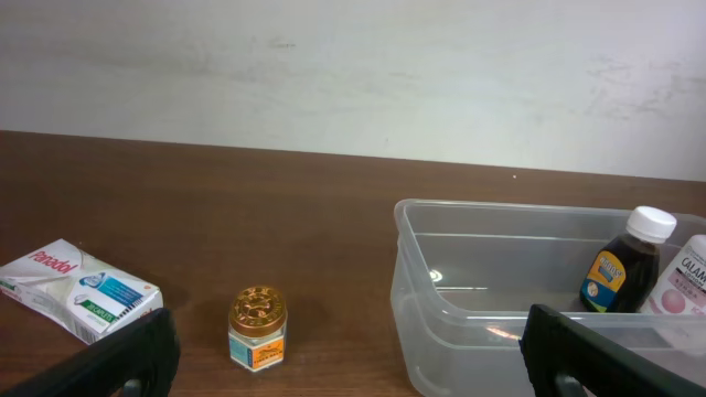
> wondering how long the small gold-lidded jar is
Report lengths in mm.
roughly 60 mm
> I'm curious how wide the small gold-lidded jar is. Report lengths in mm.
roughly 37 mm
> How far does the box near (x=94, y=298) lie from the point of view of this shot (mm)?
roughly 257 mm
